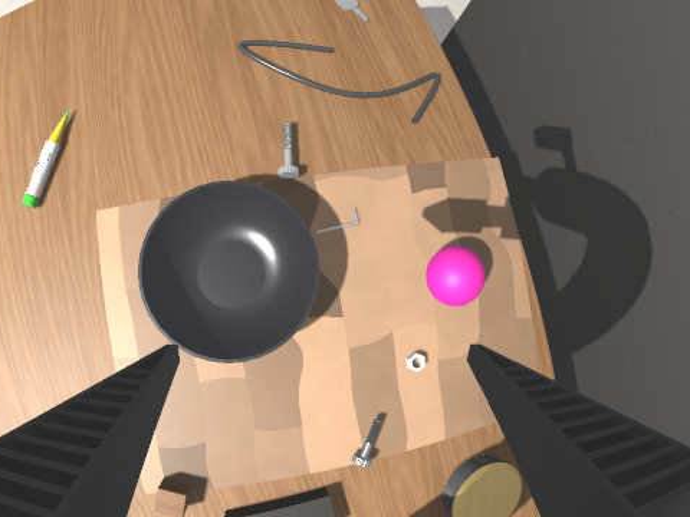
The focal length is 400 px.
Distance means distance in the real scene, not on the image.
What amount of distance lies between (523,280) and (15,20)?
0.71 metres

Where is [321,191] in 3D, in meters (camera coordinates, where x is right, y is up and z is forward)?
(-0.022, 0.064, 0.380)

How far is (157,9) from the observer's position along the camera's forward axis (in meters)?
0.37

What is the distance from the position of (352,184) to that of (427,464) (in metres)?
0.29

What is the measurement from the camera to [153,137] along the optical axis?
1.160 feet

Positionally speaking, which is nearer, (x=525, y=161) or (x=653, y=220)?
(x=653, y=220)

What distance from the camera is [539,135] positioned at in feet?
2.35

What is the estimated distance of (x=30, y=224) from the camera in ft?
1.04

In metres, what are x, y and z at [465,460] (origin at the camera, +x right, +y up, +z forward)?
(0.132, -0.213, 0.380)

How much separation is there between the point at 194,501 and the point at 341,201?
1.079ft

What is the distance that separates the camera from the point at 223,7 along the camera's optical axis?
38.5 centimetres

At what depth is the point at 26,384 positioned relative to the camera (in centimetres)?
29.8

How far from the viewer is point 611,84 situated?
50.7cm

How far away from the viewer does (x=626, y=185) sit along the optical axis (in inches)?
21.75

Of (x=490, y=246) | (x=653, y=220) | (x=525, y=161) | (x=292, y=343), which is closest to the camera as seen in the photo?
(x=292, y=343)

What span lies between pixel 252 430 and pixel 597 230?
2.184 ft
